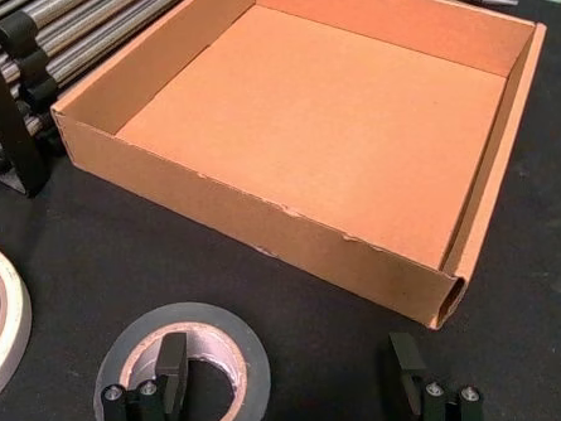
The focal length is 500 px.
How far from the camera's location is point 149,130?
28.0cm

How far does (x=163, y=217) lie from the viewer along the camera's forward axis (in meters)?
0.24

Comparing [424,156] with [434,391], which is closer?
[434,391]

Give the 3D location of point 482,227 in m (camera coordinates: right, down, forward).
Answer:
(0.077, 0.006, 0.192)

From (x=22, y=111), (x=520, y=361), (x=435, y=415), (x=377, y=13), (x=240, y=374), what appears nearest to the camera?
(x=435, y=415)

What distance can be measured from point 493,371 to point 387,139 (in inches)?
5.29

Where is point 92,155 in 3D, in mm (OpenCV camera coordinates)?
(-94, -27, 245)

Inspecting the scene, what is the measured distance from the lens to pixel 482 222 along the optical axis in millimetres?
194

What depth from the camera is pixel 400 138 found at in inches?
11.08

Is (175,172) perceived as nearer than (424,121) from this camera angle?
Yes

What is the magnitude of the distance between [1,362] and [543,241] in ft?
0.79

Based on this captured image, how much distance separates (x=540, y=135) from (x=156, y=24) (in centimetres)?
23.1

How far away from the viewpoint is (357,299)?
21.8 cm

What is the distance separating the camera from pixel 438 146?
278 mm

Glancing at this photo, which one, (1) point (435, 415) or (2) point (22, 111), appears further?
(2) point (22, 111)

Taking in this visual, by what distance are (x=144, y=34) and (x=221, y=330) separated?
0.18 metres

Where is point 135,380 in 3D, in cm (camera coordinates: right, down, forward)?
(-5.3, 6.1, 17.9)

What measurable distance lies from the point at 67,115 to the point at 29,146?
0.076 feet

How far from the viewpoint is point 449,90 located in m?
0.31

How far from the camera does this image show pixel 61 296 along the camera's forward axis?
0.21 metres

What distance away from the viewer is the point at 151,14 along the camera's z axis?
0.28 meters

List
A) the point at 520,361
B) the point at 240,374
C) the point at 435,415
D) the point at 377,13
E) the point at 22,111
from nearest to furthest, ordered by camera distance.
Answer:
the point at 435,415, the point at 240,374, the point at 520,361, the point at 22,111, the point at 377,13

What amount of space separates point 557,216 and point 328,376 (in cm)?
14.6
